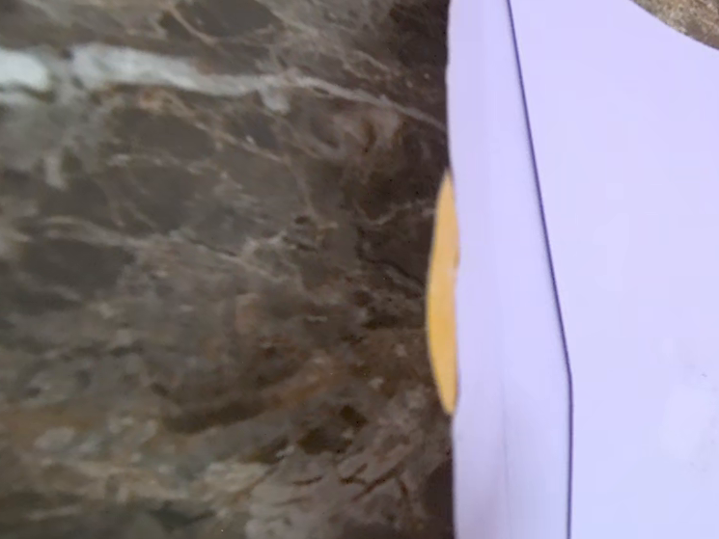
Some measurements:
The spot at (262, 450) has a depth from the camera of 10.1 cm.
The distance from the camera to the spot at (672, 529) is 13.4 cm.
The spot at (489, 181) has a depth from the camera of 13.3 cm.
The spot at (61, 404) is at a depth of 9.2 cm.
